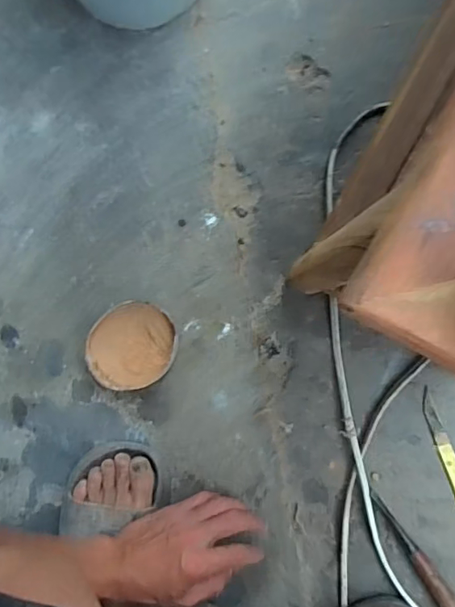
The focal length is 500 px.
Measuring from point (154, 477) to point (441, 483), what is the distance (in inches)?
12.50

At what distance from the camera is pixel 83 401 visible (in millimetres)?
548

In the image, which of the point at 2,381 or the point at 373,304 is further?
the point at 2,381

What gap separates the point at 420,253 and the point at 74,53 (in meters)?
0.471

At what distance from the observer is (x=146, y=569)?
0.436m

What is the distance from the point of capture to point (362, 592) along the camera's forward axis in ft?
1.818

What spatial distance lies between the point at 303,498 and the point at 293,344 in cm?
17.8

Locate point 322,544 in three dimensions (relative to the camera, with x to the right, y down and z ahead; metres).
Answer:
(0.106, 0.279, 0.560)

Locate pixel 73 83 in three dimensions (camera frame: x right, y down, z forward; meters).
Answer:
(-0.170, -0.234, 0.539)

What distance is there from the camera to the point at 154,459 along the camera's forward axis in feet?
1.725

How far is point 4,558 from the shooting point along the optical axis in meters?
0.210

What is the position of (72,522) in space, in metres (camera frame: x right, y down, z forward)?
(-0.168, 0.236, 0.501)

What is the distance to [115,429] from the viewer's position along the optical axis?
1.801 ft

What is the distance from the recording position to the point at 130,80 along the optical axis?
54.1 cm

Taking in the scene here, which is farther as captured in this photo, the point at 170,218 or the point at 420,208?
the point at 170,218

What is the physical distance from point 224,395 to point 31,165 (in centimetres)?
33.3

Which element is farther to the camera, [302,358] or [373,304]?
[302,358]

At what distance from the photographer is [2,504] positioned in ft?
1.791

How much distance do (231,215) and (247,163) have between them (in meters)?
0.059

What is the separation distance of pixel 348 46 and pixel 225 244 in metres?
0.239

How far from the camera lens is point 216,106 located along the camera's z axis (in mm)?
551
